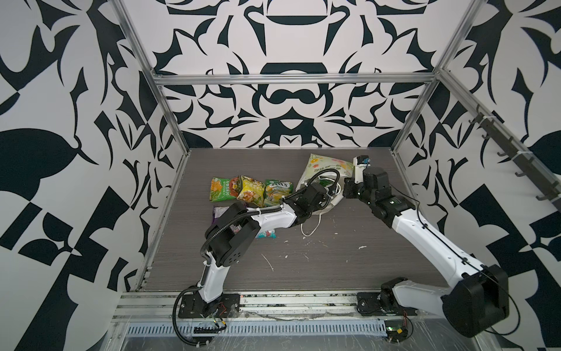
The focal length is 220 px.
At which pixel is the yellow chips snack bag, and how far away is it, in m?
(252, 191), 0.978 m
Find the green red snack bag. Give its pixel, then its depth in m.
(222, 189), 1.024 m
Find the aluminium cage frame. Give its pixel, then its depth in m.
(467, 101), 0.766 m
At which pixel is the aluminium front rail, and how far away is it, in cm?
(426, 306), 53.6 cm
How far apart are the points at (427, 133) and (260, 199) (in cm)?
82.8
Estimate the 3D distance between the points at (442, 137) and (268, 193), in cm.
77.7
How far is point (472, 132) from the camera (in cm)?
78.1
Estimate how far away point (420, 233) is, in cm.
50.4
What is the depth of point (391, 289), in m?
0.65
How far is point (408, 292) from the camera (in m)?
0.59
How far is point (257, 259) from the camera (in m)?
0.86
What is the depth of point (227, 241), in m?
0.50
